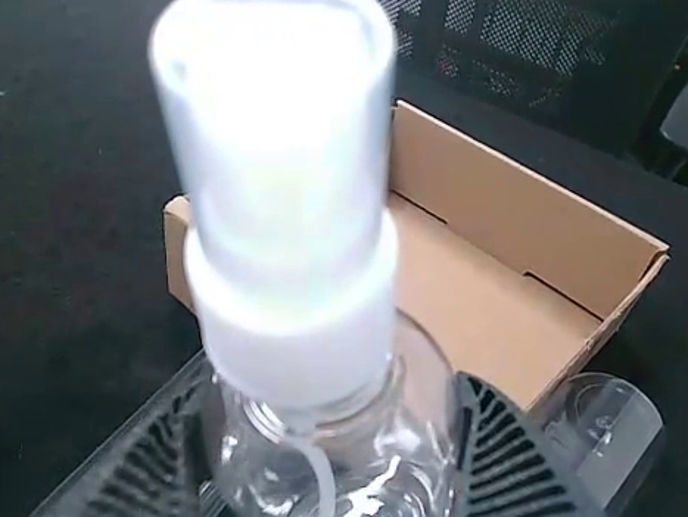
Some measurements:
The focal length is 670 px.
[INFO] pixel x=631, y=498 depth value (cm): 25.0
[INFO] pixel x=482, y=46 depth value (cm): 67.1
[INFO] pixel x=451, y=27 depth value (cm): 67.8
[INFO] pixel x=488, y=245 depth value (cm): 33.7
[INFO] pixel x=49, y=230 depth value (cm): 30.4
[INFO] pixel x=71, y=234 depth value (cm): 30.3
